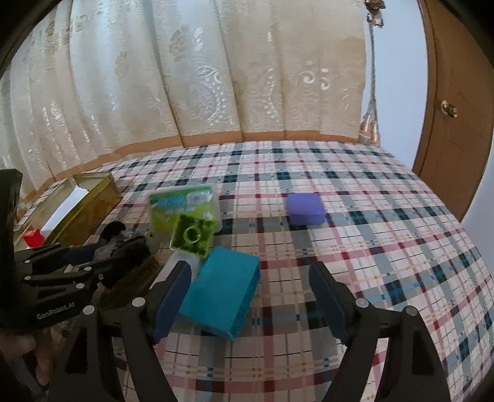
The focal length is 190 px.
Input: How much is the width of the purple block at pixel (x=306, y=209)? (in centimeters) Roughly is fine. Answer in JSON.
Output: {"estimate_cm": 4}
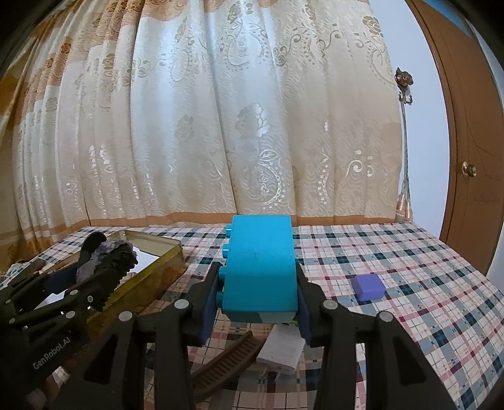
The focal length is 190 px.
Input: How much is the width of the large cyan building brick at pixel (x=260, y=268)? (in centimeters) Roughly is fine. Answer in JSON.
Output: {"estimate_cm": 4}
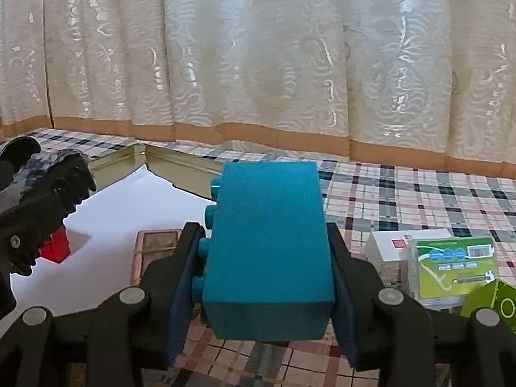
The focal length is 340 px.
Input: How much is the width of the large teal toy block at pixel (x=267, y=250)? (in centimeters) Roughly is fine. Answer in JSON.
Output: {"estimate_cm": 4}
